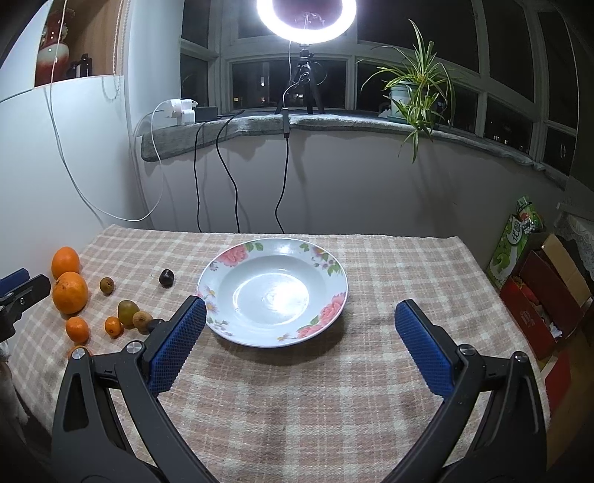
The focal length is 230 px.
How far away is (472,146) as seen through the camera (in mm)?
436

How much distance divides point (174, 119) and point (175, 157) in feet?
0.613

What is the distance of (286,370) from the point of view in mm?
193

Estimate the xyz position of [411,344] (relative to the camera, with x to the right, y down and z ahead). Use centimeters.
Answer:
(5.0, 4.8, 8.4)

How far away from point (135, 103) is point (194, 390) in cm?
70.2

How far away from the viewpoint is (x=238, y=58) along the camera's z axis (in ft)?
3.035

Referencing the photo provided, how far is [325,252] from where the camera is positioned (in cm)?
30.4

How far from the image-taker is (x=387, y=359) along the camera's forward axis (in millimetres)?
196

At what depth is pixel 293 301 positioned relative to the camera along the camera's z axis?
26.6 centimetres

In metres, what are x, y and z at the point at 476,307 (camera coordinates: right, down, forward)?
(0.250, 0.102, 0.238)

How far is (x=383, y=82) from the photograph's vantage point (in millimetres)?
957

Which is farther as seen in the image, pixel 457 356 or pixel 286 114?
pixel 286 114

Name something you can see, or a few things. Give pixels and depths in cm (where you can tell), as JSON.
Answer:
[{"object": "plant", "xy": [415, 88]}, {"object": "white floral plate", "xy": [273, 293], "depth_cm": 27.7}, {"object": "ring light", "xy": [306, 18]}]

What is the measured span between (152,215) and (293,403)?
2.208 ft

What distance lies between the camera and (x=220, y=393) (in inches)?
6.52

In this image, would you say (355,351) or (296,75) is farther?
(296,75)

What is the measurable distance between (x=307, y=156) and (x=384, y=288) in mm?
344

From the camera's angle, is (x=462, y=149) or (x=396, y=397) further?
(x=462, y=149)
